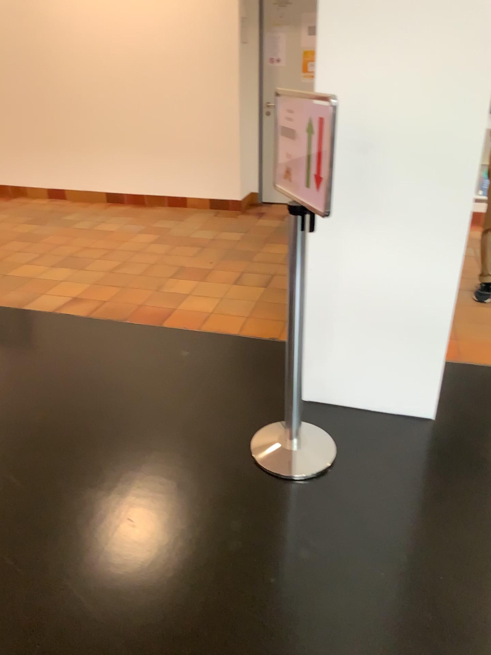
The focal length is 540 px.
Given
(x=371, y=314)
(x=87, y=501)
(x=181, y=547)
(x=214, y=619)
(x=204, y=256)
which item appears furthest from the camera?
(x=204, y=256)

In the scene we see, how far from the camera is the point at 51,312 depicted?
3.49 meters

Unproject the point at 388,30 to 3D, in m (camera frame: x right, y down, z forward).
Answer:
(0.49, -0.98, 1.83)

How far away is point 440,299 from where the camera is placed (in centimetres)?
218

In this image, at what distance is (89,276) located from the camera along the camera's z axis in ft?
13.3

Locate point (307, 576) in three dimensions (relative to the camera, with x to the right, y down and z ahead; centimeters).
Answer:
(20, 80, 171)

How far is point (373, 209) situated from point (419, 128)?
33 cm

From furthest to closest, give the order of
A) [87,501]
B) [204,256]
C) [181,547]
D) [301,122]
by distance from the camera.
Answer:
[204,256], [87,501], [181,547], [301,122]

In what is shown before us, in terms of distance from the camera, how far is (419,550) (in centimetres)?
179

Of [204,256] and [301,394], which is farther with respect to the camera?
[204,256]

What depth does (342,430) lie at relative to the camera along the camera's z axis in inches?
93.1

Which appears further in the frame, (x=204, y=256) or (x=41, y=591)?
(x=204, y=256)

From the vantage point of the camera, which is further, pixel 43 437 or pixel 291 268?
pixel 43 437

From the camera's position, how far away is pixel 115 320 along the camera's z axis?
11.1 ft

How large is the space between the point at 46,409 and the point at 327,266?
1.45 meters

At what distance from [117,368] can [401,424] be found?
1.46m

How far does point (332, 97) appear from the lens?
1956 mm

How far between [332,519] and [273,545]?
0.24 metres

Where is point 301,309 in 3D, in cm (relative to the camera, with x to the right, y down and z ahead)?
(21, -4, 197)

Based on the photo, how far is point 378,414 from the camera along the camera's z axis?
2.48 metres

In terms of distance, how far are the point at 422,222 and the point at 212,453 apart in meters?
1.25

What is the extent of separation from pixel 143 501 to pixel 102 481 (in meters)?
0.21

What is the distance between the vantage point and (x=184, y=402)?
2584mm
